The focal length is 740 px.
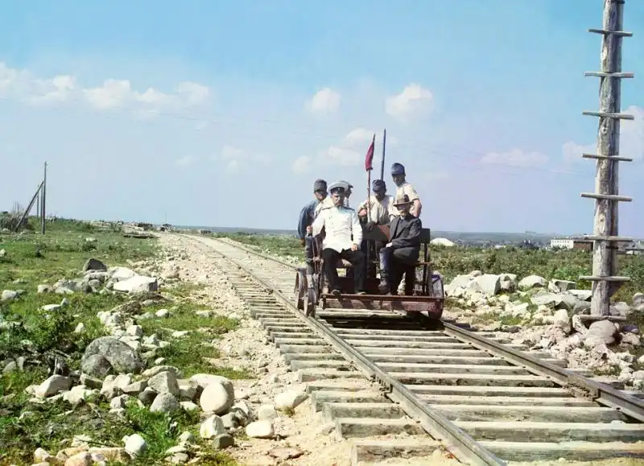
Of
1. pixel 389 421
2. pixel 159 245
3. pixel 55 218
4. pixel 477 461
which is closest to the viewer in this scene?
pixel 477 461

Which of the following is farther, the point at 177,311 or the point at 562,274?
the point at 562,274

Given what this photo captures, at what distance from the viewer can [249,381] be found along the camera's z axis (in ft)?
25.3

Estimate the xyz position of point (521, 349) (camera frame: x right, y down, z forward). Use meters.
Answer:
(2.48, 1.45, 9.20)

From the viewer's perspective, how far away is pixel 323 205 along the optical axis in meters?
11.7

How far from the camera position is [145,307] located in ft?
41.9

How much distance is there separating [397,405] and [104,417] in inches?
91.1

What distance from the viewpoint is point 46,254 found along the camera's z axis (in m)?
27.0

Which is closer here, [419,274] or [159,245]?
[419,274]

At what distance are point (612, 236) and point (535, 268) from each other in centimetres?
1487

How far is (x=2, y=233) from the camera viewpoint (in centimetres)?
4388

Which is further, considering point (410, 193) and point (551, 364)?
point (410, 193)

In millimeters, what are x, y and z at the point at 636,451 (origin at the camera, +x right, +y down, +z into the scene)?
(2142, 1486, 5035)

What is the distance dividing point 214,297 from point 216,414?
9.11 metres

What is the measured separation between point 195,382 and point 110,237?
4333 cm

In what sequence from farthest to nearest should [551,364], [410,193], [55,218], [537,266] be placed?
1. [55,218]
2. [537,266]
3. [410,193]
4. [551,364]

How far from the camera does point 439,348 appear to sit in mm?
9102

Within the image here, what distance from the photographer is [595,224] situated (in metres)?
11.2

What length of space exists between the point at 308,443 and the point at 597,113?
7840 millimetres

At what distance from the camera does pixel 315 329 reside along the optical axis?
10406 millimetres

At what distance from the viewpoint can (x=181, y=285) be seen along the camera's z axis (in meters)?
17.1

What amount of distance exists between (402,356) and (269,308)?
16.1 feet

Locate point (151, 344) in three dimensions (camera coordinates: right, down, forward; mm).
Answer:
(-2038, 1339, 8844)
